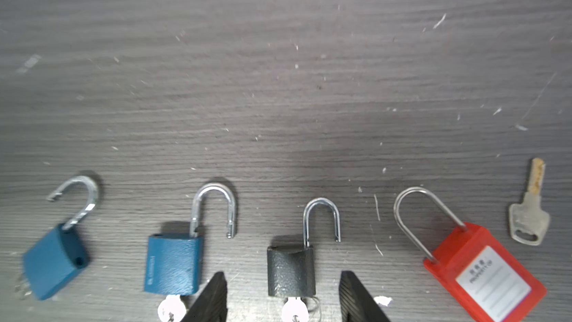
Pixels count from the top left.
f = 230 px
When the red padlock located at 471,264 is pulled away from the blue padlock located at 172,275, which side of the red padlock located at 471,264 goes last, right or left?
left
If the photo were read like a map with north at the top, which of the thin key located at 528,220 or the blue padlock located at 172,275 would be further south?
the blue padlock
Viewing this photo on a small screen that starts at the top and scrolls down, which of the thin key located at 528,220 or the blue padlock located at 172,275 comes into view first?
the thin key
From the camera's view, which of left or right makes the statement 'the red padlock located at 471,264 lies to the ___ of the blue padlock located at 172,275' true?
right
